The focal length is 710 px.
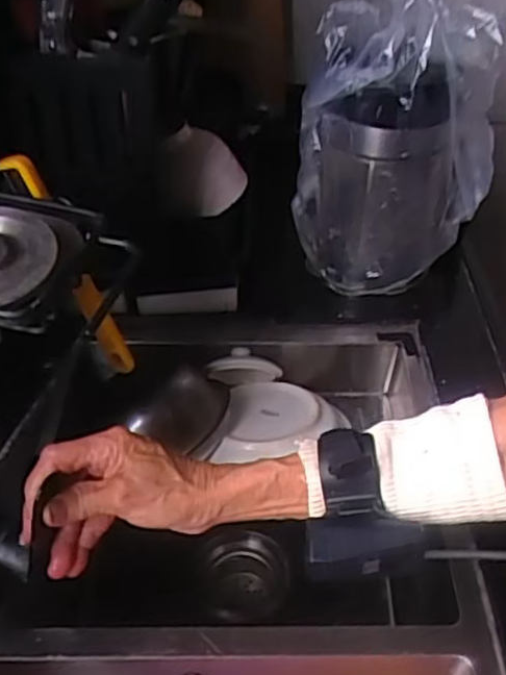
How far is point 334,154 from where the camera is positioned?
0.771 metres

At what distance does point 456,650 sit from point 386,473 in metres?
0.184

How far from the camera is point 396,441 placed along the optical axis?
1.450 ft

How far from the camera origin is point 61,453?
0.434m

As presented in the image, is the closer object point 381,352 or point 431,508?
point 431,508

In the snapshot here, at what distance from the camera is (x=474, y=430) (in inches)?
17.12

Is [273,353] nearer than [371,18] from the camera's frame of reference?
No

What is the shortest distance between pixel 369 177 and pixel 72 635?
518mm

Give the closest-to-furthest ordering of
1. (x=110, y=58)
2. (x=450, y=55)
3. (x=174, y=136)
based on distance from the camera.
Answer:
(x=110, y=58) → (x=450, y=55) → (x=174, y=136)

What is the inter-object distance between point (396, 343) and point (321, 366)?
0.087 metres

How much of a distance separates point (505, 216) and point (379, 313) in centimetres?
59.1

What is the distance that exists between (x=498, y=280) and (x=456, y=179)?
2.195 ft

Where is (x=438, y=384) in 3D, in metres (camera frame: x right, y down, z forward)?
(0.191, 0.049, 0.727)

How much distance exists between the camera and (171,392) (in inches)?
26.97

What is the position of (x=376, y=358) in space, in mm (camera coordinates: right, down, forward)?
(139, 24, 795)

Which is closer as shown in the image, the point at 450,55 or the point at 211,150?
the point at 450,55

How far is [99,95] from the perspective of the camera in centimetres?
65.0

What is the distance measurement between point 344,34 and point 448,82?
11.3cm

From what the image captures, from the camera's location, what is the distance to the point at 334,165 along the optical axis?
0.780 meters

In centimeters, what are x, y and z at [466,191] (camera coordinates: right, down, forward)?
(24.2, -16.6, 80.1)

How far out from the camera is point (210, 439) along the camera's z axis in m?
0.670

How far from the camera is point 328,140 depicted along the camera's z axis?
765 mm

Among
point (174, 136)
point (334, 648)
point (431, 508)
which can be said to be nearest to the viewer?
point (431, 508)
